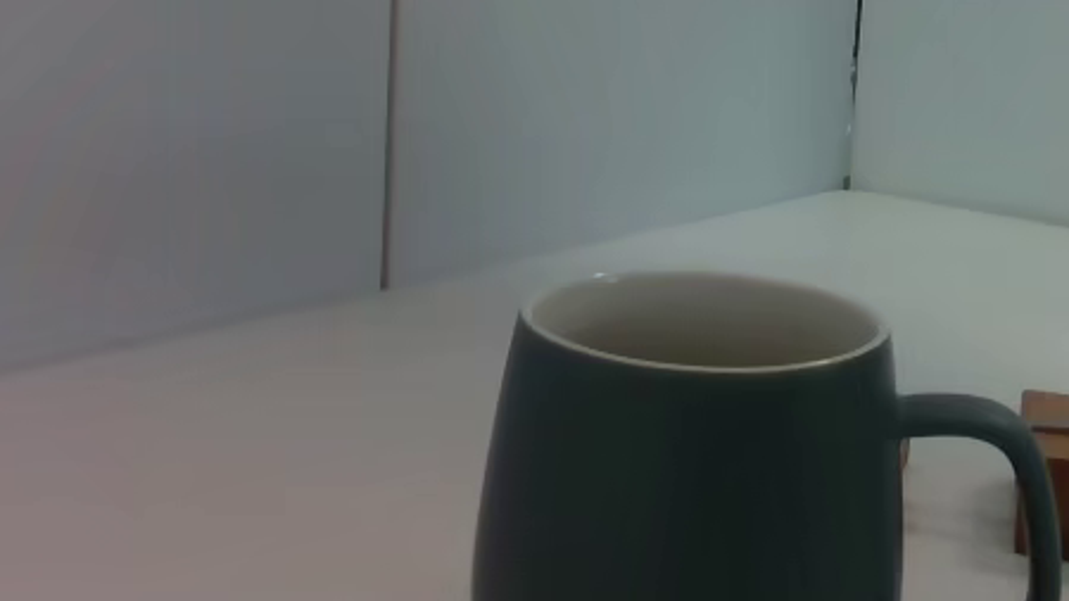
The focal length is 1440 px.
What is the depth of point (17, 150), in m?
0.53
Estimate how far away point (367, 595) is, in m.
0.38
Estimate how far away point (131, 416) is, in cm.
50.7
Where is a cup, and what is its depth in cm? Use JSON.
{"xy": [690, 490], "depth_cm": 25.9}
